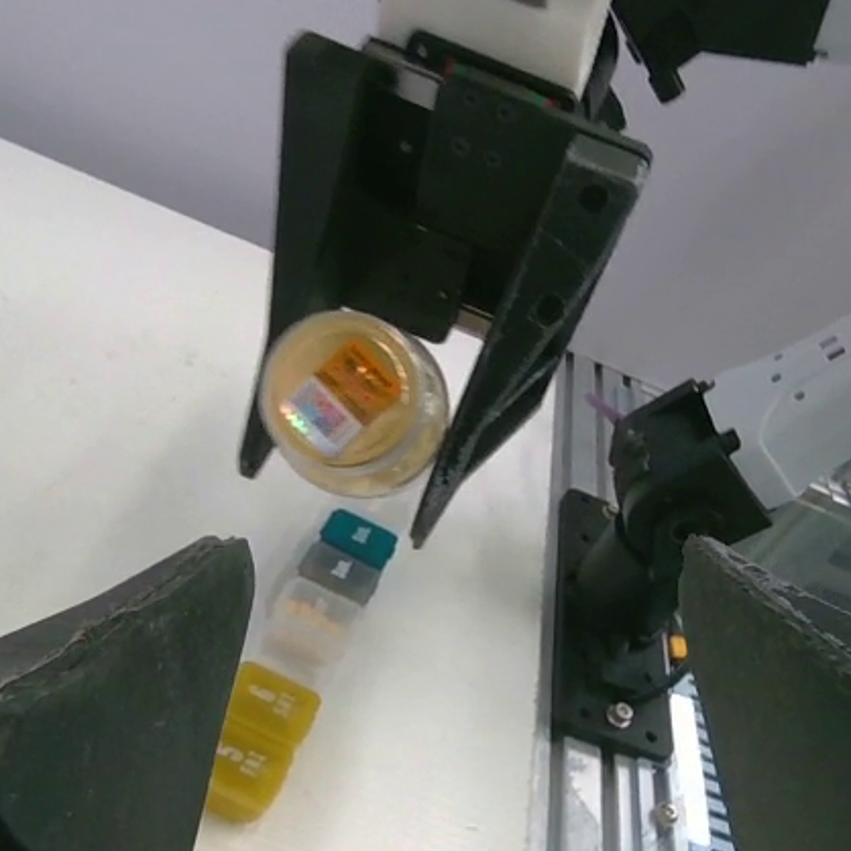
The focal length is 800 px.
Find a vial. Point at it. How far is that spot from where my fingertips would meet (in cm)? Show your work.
Where the fingertips would meet: at (461, 557), depth ≈ 14.9 cm
Vial: at (353, 389), depth ≈ 19.1 cm
Forward = object depth - fingertip depth = 19.1 - 14.9 = 4.2 cm
Right of the fingertips ≈ -2.6 cm
Down from the fingertips ≈ -3.5 cm
Total distance = sqrt(forward^2 + right^2 + down^2) = sqrt(4.2^2 + (-2.6)^2 + (-3.5)^2) = 6.1 cm
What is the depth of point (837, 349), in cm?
38.2
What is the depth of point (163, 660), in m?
0.109
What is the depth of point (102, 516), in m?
0.407
